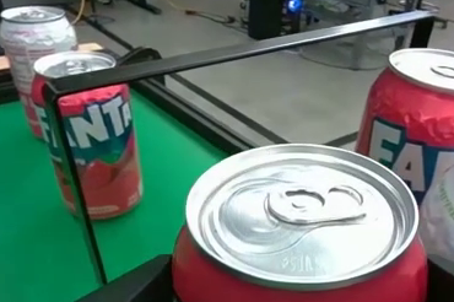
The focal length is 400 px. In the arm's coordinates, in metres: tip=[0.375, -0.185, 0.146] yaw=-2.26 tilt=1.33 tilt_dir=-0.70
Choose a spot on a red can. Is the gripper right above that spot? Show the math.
Red can: at (300, 295)
Where the gripper would land: (306, 274)
Error right in the picture ~ -0.004 m
Error up in the picture ~ -0.024 m
Picture right, in the arm's axes = (cos(yaw), sin(yaw)) = (cos(-2.26), sin(-2.26)) = (-0.636, -0.772)
Picture up, in the arm's axes = (-sin(yaw), cos(yaw)) = (0.772, -0.636)
Move = error right * picture right + error up * picture up = -0.004 * (-0.636, -0.772) + (-0.024) * (0.772, -0.636) = (-0.016, 0.018) m
Goal = tip + move = (0.375, -0.185) + (-0.016, 0.018) = (0.359, -0.167) m
Distance to move = sqrt((-0.016)**2 + 0.018**2) = 0.024 m
Lined up (within 0.02 m)? 0.024 >= 0.02, so no
